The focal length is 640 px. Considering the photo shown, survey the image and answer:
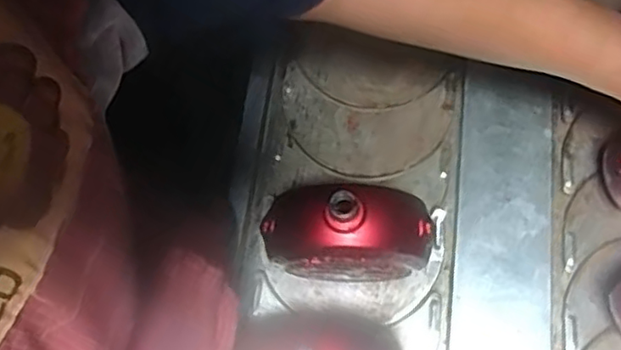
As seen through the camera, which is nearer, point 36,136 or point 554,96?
point 36,136

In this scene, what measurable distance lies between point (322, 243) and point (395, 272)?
0.091 metres

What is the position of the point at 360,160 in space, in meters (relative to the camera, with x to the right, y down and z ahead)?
(0.052, -0.015, 0.658)

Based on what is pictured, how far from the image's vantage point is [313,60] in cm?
68.8

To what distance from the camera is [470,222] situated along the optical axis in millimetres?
598

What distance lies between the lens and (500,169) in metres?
0.621

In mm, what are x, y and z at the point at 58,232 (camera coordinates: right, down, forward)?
(-97, 22, 246)

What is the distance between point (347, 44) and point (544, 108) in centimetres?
21.3

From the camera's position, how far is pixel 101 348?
28.6 centimetres

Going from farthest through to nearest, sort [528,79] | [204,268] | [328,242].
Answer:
[528,79]
[328,242]
[204,268]

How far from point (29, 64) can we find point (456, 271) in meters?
0.458

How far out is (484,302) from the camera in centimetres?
58.1

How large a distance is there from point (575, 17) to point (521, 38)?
0.109ft

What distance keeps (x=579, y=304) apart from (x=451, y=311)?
0.375 ft

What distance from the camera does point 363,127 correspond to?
66.8 centimetres

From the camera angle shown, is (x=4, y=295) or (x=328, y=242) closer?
(x=4, y=295)

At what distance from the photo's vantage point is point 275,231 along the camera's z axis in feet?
1.715

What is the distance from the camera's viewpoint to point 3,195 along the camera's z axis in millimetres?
220

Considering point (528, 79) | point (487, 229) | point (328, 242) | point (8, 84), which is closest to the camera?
point (8, 84)

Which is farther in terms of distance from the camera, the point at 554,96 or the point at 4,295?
the point at 554,96

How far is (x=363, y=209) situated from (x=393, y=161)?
0.173 meters

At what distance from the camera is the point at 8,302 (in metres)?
0.230

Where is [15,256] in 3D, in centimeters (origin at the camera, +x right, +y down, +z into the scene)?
(-10.5, 2.9, 22.8)
